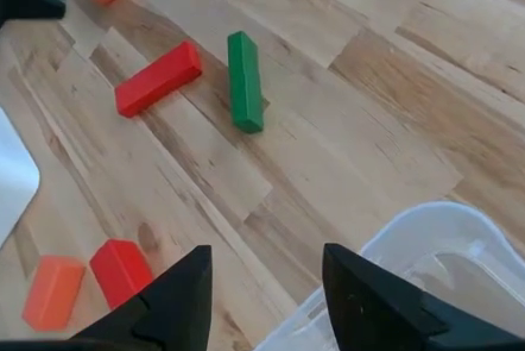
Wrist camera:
(1) What two moves in the plane perpendicular to the gripper's axis would put the TCP in line with the long green block at (242, 48) in millimeters?
Solution: left: 5 and up: 57
(2) What two moves in the plane perpendicular to the gripper's axis would put the TCP in line with the small red rectangular block at (174, 69) in millimeters?
Solution: left: 65 and up: 39
(3) What two moves in the plane perpendicular to the gripper's axis would put the TCP in line with the orange block at (55, 288) in millimeters?
Solution: left: 173 and down: 144
